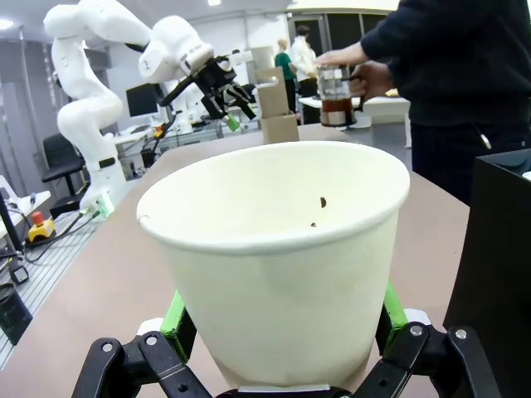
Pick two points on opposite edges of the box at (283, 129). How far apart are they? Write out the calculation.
True size ≈ 9.0 cm
Endpoints: (263, 132), (297, 127)
Apparent size = √((297 - 263)² + (132 - 127)²) = 34 px
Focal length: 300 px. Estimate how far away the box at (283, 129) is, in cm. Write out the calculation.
Depth = focal length × true size / apparent size = 300 × 9.0 / 34 = 79.4 cm
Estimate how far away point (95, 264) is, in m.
0.39
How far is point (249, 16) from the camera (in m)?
5.72
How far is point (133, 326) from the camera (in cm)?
26.4
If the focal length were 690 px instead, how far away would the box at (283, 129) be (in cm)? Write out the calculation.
Depth = focal length × true size / apparent size = 690 × 9.0 / 34 = 182.6 cm
